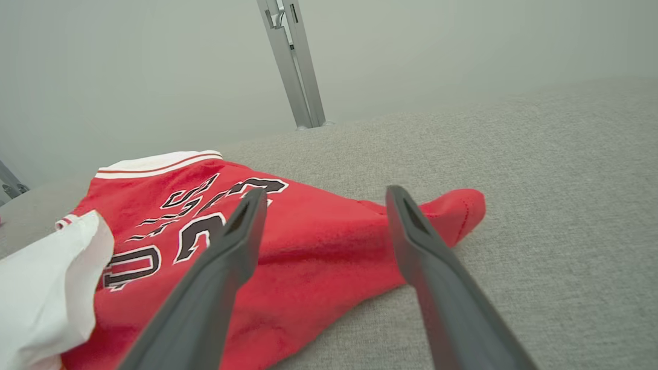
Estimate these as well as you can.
Between the point at (276, 7) and the point at (599, 323), the object deeper in the scene is the point at (276, 7).
The range from the camera to the point at (69, 245) is 20.3 cm.
From the lens, the point at (332, 82) is about 66.2 cm away.
The image puts the point at (386, 363) at a depth of 15.9 cm.
Along the camera's viewing axis, the point at (109, 363) is 16.5 cm out.
From the viewpoint of this photo, the point at (640, 17) is 54.3 cm away.
